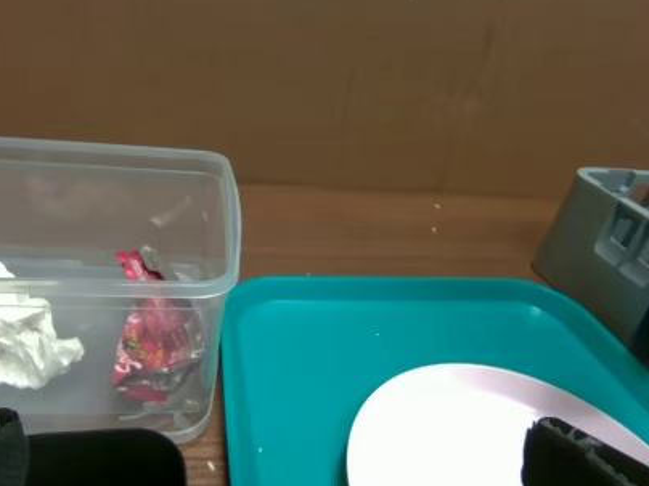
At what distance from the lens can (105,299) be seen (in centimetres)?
23.2

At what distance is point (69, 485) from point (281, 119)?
1.462 ft

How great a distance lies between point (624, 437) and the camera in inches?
13.32

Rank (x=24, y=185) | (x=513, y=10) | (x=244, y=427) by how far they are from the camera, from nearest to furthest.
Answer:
(x=244, y=427)
(x=24, y=185)
(x=513, y=10)

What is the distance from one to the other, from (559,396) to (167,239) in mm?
300

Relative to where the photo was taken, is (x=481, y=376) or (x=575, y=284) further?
(x=575, y=284)

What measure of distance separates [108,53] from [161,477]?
0.443 meters

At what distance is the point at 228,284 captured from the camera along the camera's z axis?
246 mm

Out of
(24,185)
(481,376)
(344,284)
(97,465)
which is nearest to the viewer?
(97,465)

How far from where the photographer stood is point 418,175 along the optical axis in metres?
0.662

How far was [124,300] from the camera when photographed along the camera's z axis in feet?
0.775

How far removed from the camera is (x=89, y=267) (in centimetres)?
40.2

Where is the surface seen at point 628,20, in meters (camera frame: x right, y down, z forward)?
(0.339, -0.250, 0.617)

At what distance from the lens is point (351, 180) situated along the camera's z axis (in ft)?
2.118

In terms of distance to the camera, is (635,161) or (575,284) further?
(635,161)

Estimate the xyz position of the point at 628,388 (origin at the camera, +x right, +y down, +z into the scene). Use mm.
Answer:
(217, 105, 390)

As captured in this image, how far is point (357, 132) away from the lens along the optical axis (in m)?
0.617

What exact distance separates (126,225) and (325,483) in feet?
0.796

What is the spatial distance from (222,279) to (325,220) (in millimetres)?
324

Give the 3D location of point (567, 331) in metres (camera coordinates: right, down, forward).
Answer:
(0.199, 0.073, 0.446)

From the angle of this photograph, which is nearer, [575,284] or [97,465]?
[97,465]

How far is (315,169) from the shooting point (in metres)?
0.629

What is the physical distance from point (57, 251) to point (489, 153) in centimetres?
50.7
